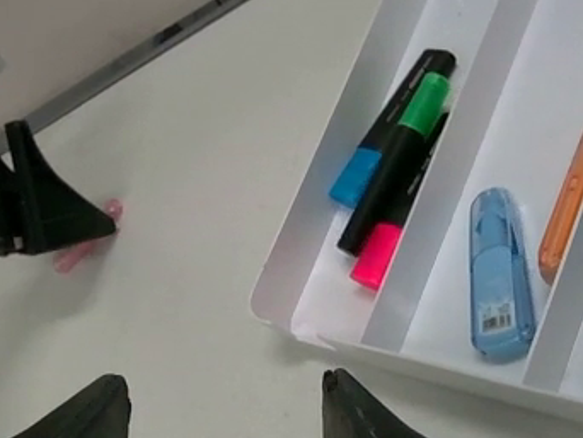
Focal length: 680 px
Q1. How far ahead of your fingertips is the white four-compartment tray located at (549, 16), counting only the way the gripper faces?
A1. Approx. 26.4 cm.

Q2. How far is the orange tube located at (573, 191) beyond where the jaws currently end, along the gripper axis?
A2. 13.5 cm along the approach axis.

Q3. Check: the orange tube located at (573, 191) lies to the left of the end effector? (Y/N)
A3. N

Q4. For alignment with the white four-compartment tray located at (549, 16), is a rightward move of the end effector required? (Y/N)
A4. Y

